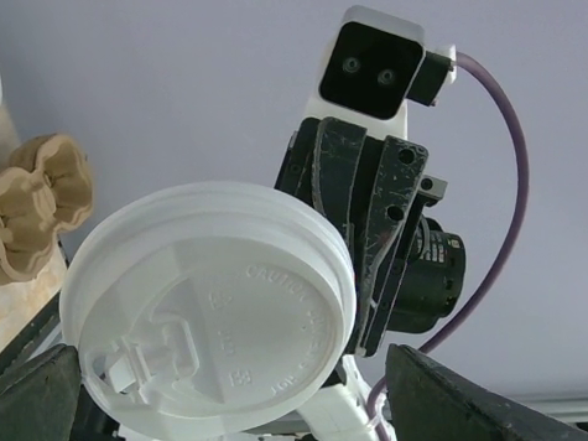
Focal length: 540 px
Please tell me the depth of the white sip lid located at (x=208, y=291) as seen from the camera. 145 mm
open gripper how much for the white sip lid located at (x=208, y=291)? 82 mm
